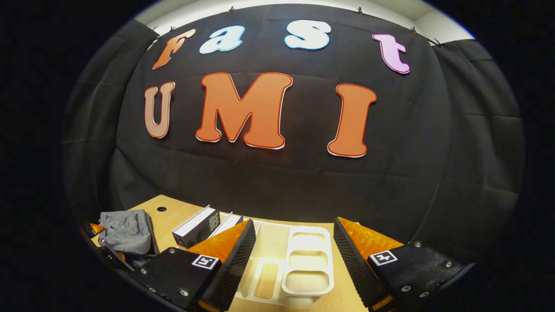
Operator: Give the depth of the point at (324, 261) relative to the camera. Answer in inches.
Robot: 9.6 inches from the camera.
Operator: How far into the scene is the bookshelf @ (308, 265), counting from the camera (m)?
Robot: I'd say 0.240 meters.
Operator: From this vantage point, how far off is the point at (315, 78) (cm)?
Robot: It's about 49.7 centimeters away.
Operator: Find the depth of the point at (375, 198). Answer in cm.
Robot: Roughly 60.2 centimeters from the viewpoint.
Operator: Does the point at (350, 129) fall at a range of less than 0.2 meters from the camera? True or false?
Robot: False.
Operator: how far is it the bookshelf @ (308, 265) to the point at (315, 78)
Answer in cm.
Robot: About 62.8 centimeters apart.
